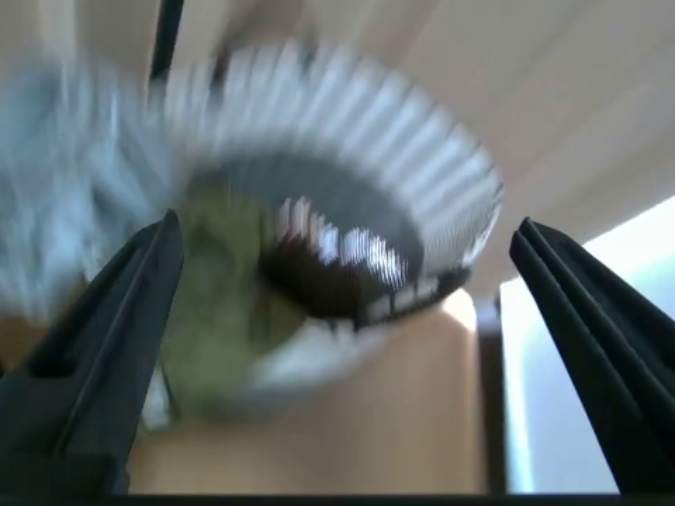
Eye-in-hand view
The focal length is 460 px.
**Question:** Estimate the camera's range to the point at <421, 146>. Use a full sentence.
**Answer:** The point at <421, 146> has a depth from the camera of 67.4 centimetres.

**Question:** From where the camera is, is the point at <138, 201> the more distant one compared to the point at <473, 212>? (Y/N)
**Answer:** N.

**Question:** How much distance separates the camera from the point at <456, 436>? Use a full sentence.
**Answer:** The estimated depth of the point at <456, 436> from the camera is 94.7 centimetres.

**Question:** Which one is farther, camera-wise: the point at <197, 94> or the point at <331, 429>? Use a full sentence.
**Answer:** Between the point at <331, 429> and the point at <197, 94>, the one that lies farther from the camera is the point at <331, 429>.

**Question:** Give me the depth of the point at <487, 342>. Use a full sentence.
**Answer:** In camera coordinates, the point at <487, 342> has a depth of 111.7 centimetres.

